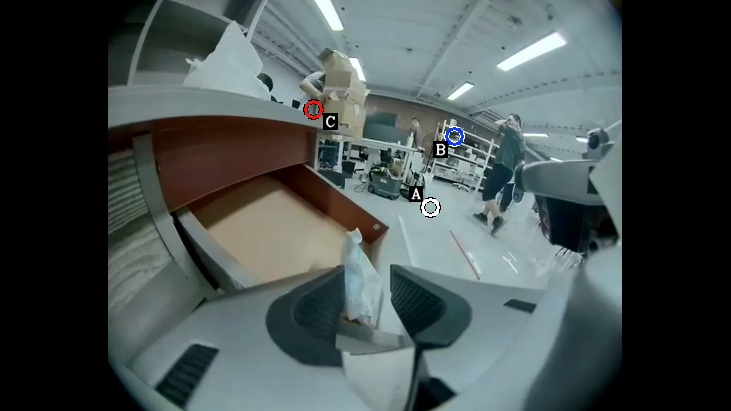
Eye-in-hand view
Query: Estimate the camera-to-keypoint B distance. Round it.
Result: About 3.6m.
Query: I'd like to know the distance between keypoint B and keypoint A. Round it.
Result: About 3.3m.
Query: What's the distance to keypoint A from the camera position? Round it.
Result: About 2.0m.
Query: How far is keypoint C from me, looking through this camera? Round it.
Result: About 1.0m.
